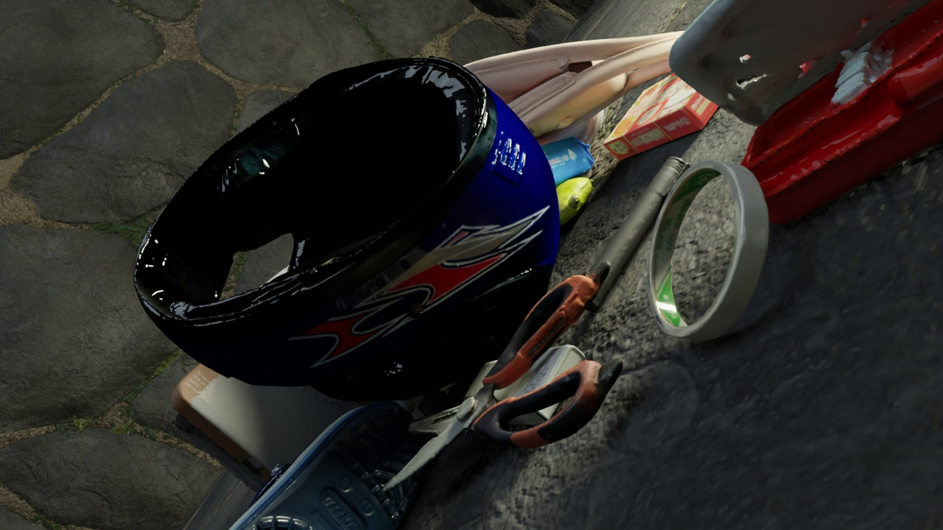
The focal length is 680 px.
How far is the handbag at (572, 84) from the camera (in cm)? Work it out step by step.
Edge pixels: (463, 65), (679, 34)
Real size ≈ 22.0 cm
Size in the image = √((679 − 463)² + (65 − 34)²) = 218 px
Depth = focal length × real size / size in the image = 680 × 22.0 / 218 = 68.6 cm
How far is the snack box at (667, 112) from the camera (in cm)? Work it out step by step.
Edge pixels: (617, 159), (690, 86)
Real size ≈ 9.2 cm
Size in the image = √((690 − 617)² + (159 − 86)²) = 103 px
Depth = focal length × real size / size in the image = 680 × 9.2 / 103 = 60.7 cm
